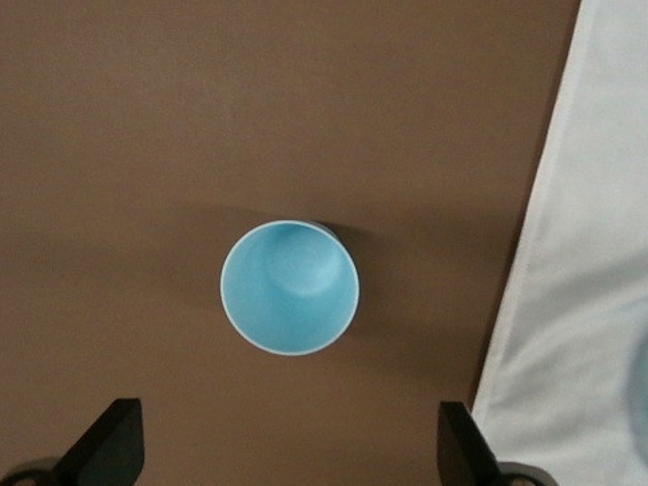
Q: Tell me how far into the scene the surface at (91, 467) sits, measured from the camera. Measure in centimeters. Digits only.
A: 11.9
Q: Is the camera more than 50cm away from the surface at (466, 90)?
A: No.
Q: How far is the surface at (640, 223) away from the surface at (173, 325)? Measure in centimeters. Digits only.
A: 33.2
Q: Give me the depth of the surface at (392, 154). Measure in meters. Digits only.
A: 0.349
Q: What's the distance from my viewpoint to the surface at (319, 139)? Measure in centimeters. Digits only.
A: 35.0
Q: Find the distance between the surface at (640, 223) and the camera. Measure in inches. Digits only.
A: 13.6
